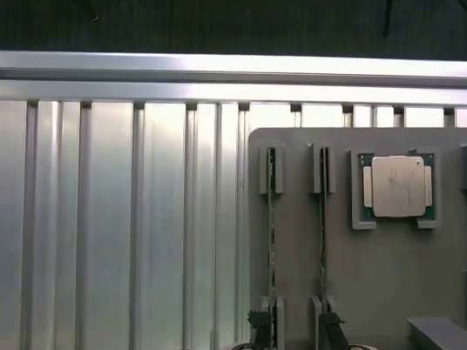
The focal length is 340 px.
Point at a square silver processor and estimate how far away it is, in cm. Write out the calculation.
Position in the image: (402, 182)
Endpoints: (398, 156), (398, 217)
Apparent size = 217 − 156 = 61 px
True size ≈ 4.3 cm
Depth = focal length × true size ÷ apparent size = 340 × 4.3 ÷ 61 = 24.0 cm
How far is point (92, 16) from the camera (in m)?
1.080
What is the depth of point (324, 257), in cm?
24.2
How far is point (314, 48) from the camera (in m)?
1.113
